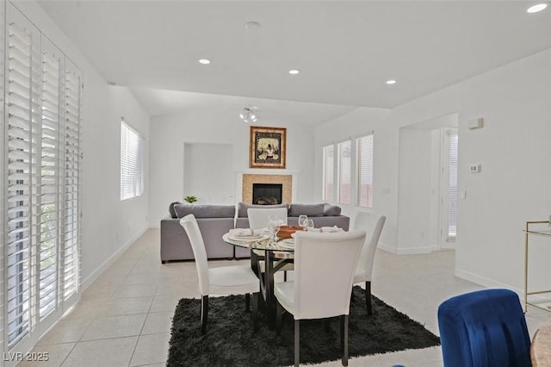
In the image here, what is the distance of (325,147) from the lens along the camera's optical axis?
8.48 m

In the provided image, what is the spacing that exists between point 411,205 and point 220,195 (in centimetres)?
513

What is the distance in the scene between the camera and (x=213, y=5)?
234 centimetres

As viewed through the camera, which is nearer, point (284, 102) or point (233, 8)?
point (233, 8)

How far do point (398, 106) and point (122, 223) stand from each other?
5087mm

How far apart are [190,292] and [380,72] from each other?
134 inches

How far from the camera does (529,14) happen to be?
244cm

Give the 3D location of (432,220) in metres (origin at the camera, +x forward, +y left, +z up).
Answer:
(5.71, -2.92, -0.70)

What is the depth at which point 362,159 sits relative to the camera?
6633 mm

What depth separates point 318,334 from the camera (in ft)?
8.02

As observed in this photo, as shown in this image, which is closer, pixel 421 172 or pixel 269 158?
pixel 421 172

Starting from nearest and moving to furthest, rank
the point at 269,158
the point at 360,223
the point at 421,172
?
the point at 360,223 → the point at 421,172 → the point at 269,158

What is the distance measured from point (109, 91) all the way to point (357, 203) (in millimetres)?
5062

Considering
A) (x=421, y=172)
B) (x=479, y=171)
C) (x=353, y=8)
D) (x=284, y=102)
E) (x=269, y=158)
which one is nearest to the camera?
(x=353, y=8)

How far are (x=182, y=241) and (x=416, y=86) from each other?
403 cm

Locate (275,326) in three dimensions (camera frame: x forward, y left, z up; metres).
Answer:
(2.54, 0.00, -1.19)

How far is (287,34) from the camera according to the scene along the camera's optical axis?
9.09 feet

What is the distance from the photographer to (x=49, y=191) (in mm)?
2494

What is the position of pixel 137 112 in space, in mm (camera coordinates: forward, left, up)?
(6293, 2829, 1454)

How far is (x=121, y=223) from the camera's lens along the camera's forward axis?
504 centimetres

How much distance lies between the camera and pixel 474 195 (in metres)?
3.94

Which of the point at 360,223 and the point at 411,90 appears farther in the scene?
the point at 411,90

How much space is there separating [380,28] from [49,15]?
280 cm
